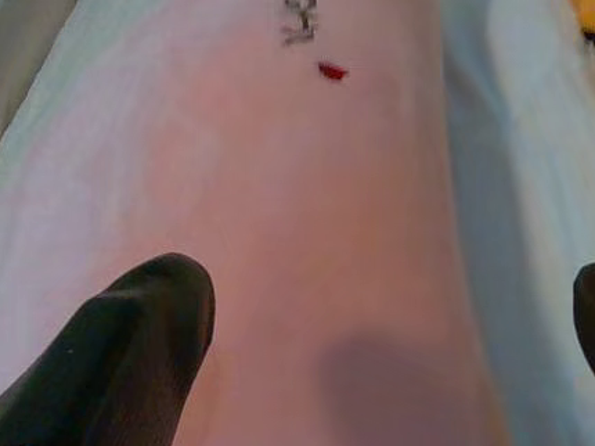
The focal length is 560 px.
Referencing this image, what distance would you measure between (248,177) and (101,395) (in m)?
0.123

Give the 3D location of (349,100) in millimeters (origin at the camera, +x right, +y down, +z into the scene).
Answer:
(19, -45, 207)

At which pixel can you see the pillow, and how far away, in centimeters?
(296,218), 17.1 centimeters

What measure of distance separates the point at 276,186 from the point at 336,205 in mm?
21

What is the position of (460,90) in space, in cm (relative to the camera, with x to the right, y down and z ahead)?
(8.7, -7.1, 29.6)

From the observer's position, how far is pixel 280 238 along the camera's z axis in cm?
16.7

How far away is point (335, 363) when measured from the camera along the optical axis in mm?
142

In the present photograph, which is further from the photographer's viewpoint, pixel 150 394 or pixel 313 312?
pixel 313 312

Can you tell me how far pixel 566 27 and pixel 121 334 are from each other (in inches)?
10.47

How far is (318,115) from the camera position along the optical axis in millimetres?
200

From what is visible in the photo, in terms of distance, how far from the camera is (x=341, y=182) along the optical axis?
0.594 feet

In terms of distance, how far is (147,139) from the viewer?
214 mm

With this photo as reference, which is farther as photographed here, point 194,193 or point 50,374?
point 194,193

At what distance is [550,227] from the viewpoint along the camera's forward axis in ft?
0.717

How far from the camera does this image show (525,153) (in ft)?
0.803

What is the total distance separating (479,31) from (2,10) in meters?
0.875

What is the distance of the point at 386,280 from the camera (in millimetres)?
159

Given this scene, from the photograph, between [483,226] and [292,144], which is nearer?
[292,144]
